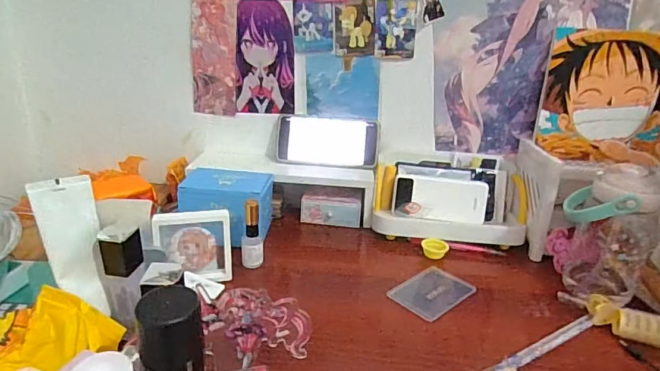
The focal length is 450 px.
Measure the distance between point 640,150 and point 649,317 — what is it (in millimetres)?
324

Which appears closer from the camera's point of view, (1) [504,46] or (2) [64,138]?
(1) [504,46]

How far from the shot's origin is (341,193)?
73.4cm

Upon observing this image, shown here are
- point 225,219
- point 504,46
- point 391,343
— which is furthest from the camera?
point 504,46

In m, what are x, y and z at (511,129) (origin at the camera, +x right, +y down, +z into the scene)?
(0.298, -0.091, 0.747)

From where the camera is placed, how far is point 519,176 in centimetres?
73.7

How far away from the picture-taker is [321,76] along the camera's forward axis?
73.0 cm

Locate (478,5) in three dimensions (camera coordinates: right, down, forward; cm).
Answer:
(22.2, -26.9, 67.8)

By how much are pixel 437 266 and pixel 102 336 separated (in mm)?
417

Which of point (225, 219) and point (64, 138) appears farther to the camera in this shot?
point (64, 138)

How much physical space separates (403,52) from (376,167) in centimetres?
18.7

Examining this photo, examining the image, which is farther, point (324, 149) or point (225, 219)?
point (324, 149)

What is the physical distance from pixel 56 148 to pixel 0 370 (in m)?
0.497

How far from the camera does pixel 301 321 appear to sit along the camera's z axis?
0.403 metres

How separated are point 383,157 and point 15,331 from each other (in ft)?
1.774

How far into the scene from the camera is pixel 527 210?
68.9cm

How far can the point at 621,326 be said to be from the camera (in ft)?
1.669

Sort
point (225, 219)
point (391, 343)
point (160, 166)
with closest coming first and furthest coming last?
point (391, 343) < point (225, 219) < point (160, 166)

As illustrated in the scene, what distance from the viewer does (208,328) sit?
1.252 ft

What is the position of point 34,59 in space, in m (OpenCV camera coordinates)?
(-0.483, -0.206, 0.745)

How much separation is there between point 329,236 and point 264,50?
31.2 centimetres

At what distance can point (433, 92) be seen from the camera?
28.82 inches

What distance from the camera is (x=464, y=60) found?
2.323 feet
